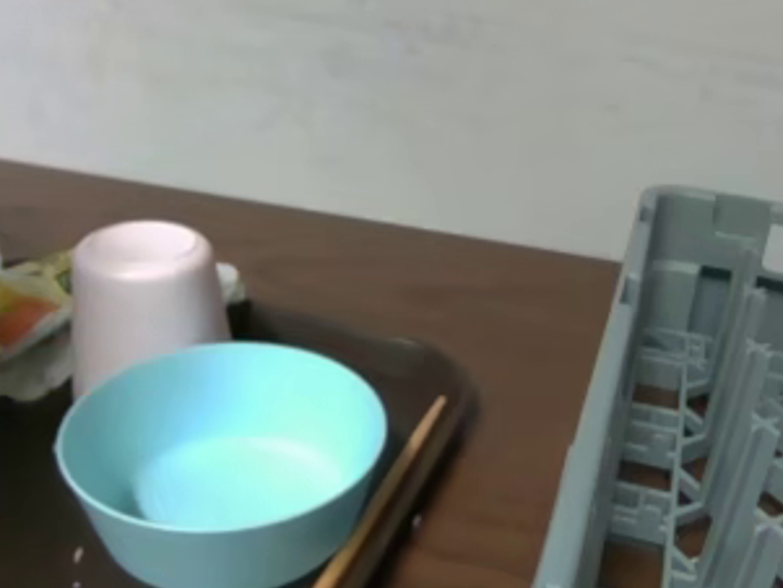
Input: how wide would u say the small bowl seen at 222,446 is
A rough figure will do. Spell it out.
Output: Four inches.
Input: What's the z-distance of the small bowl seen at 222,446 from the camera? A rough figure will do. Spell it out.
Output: Fifteen inches.
